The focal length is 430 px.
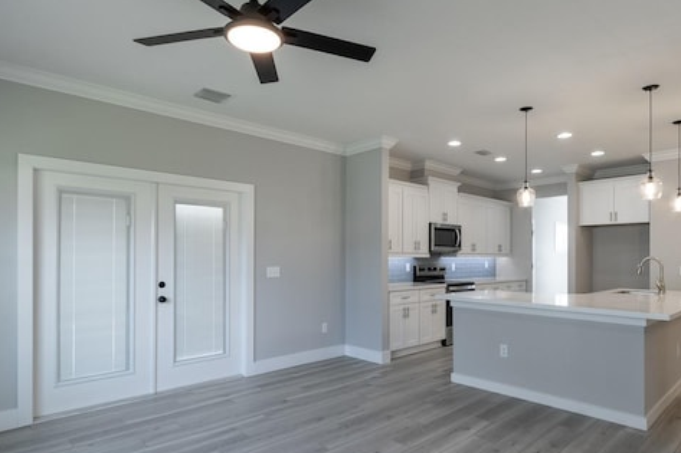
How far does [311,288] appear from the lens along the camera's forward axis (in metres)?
5.39

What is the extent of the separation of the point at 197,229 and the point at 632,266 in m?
6.37

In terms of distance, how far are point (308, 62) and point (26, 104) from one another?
230 cm

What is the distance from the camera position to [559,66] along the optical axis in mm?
3247

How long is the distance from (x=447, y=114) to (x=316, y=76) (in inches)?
59.7

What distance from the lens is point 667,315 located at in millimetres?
2875

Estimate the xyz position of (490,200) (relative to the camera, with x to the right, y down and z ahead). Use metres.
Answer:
(2.65, -0.45, 7.50)

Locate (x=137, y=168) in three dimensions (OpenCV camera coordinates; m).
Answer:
(-1.87, -0.52, 4.16)

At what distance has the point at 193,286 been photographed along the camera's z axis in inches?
178

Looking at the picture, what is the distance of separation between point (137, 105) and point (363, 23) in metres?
2.45

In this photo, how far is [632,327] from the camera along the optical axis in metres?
3.27

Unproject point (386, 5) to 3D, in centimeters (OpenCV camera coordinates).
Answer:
(27, -128, 258)

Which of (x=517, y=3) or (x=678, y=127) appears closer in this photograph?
(x=517, y=3)

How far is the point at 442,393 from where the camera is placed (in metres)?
4.09

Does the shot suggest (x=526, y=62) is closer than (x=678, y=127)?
Yes

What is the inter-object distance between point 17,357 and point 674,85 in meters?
5.75

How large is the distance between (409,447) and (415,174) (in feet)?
14.5

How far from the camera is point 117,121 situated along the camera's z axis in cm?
409

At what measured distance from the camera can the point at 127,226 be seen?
413 centimetres

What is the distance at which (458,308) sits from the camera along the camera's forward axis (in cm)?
449

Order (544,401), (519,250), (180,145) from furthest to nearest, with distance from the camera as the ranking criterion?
(519,250), (180,145), (544,401)

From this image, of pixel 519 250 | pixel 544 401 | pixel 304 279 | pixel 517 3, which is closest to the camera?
pixel 517 3
